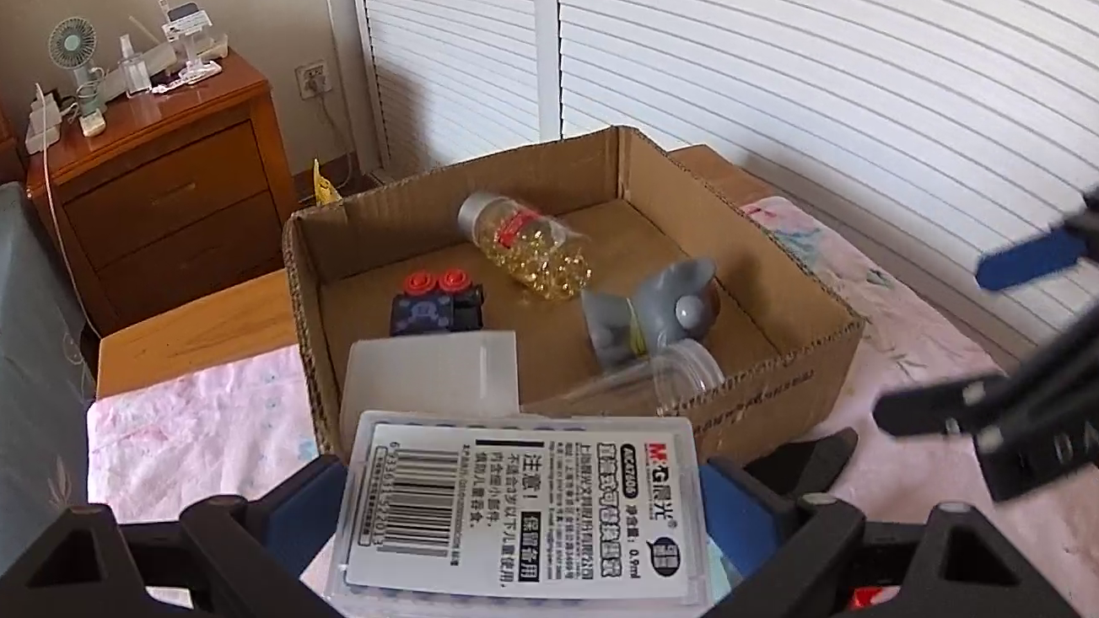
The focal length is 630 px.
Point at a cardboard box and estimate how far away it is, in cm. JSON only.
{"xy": [688, 219], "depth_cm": 39.9}
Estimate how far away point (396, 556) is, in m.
0.12
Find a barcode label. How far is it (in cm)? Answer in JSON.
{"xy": [416, 508], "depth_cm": 13.2}
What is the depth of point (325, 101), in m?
1.47
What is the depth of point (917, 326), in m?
0.36
